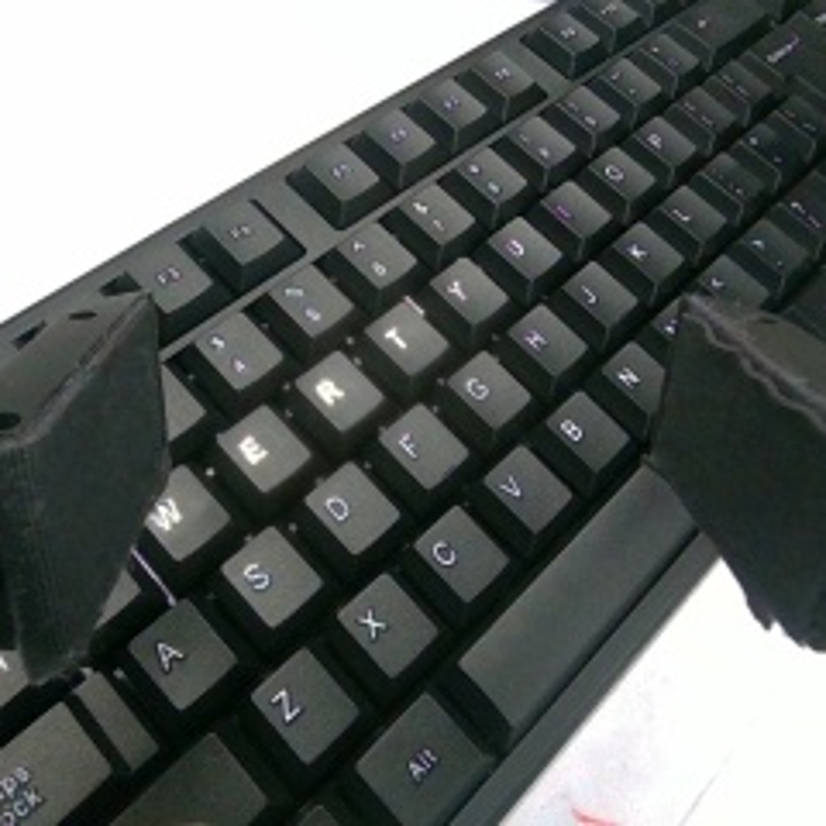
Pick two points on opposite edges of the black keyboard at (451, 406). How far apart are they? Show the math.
Real size ~ 13.1 cm
Edge pixels: (299, 148), (612, 679)
Size in the image = sqrt((612 - 299)**2 + (679 - 148)**2) = 616 px
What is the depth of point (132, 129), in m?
0.195
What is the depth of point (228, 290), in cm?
15.7
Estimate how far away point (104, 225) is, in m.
0.180
